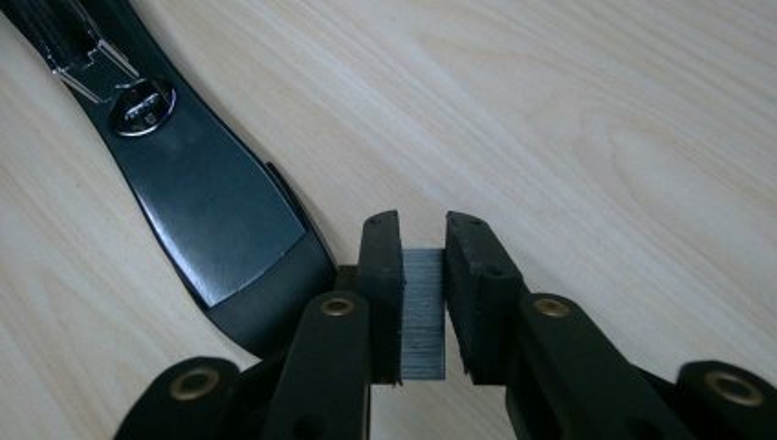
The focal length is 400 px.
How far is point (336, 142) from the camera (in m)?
0.164
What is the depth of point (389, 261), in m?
0.079
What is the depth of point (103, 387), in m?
0.144
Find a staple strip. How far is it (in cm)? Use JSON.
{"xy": [422, 312], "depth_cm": 9.5}
